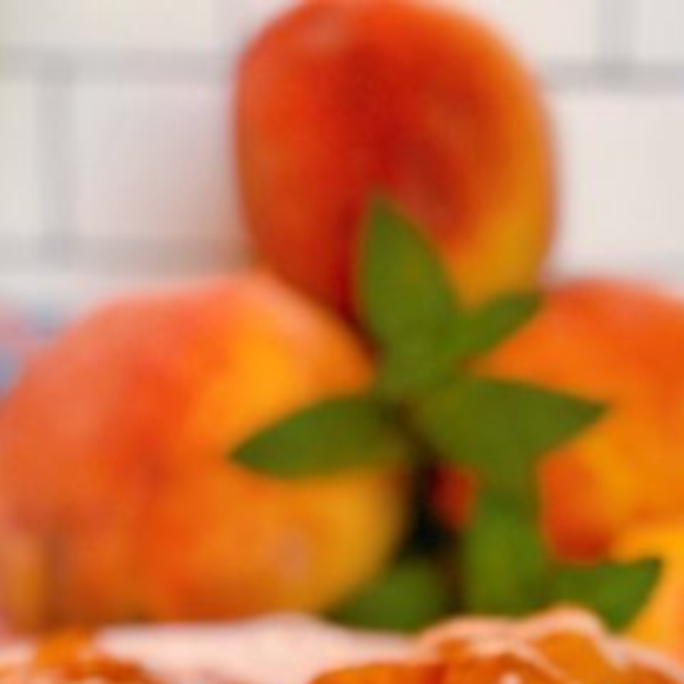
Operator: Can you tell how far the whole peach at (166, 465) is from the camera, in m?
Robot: About 0.622 metres.
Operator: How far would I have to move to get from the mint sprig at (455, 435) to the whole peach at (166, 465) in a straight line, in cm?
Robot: Estimated: 5.1 centimetres.
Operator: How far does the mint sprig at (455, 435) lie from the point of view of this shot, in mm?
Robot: 626 millimetres or so.
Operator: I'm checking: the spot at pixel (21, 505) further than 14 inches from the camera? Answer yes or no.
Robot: Yes
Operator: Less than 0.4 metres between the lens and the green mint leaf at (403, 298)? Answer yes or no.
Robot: No
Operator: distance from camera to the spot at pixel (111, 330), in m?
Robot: About 0.640 metres.
